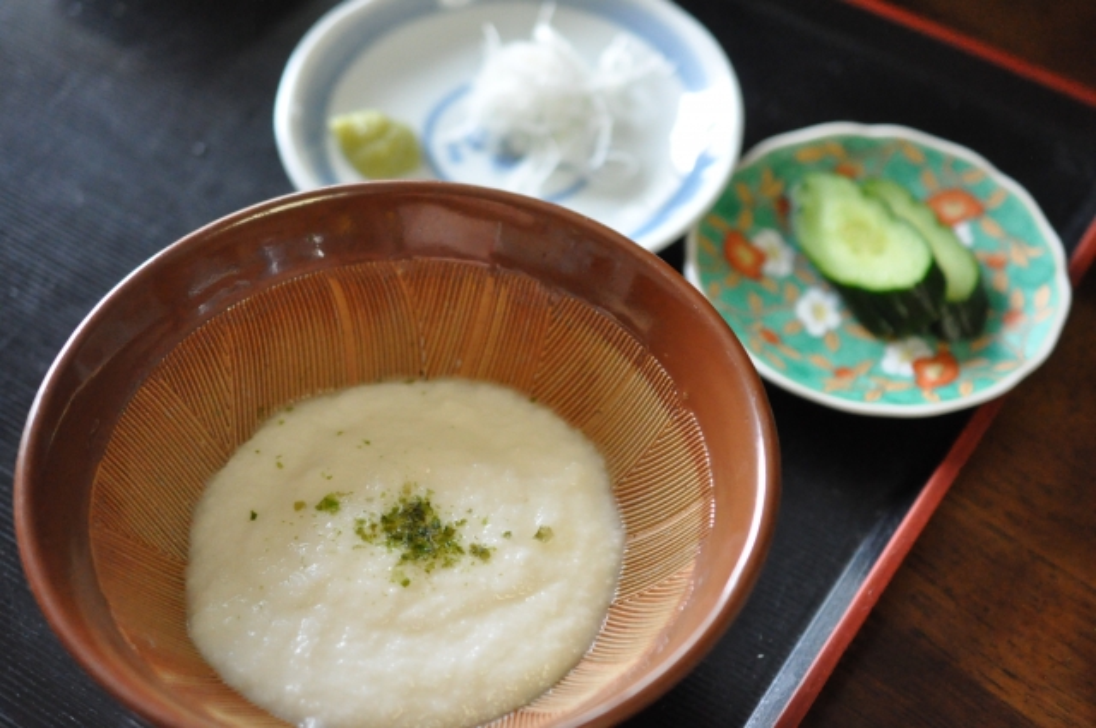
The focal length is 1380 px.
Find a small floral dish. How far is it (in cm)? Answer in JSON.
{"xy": [817, 314], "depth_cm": 37.0}
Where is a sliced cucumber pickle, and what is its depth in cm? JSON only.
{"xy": [867, 256], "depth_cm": 36.4}
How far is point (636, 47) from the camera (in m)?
0.417
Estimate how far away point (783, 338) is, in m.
0.362
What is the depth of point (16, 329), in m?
0.342
